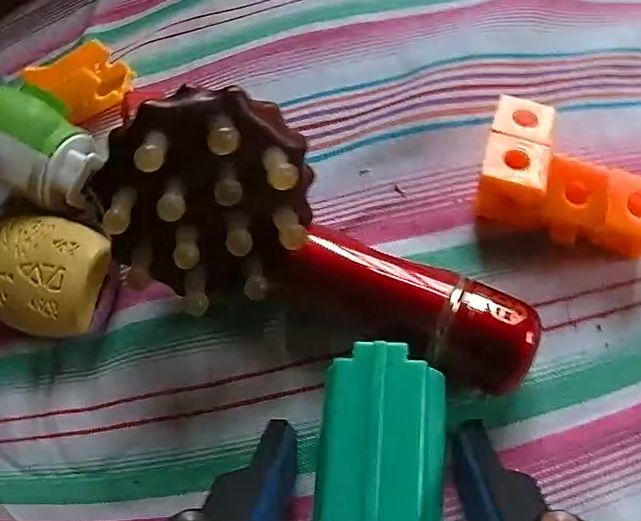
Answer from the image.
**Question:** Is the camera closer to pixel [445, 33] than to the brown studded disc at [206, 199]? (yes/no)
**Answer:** No.

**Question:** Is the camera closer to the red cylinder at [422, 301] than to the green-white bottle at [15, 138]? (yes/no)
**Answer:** Yes.

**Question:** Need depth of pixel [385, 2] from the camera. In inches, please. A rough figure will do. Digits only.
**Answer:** 8

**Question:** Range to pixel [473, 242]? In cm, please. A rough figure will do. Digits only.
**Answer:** 14

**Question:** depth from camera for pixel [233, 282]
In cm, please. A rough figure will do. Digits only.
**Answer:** 13

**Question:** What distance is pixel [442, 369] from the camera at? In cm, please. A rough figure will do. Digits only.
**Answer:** 11

